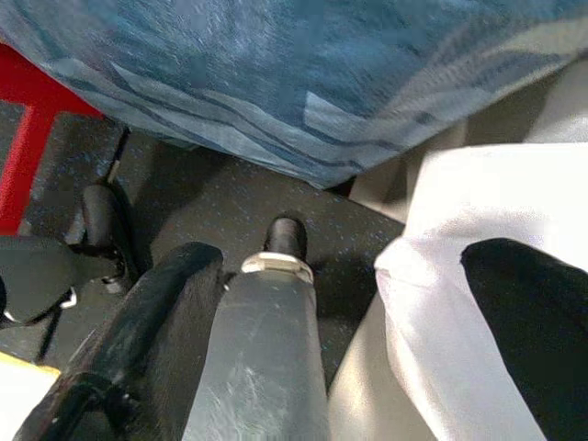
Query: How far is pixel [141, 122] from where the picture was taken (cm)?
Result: ~32.9 centimeters
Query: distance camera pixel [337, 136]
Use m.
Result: ~0.238 meters
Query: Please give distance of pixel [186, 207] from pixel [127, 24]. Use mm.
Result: ~453 millimeters
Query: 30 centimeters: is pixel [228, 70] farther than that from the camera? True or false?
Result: False
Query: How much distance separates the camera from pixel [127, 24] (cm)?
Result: ~18.0 centimeters
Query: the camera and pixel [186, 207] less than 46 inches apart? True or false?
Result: True
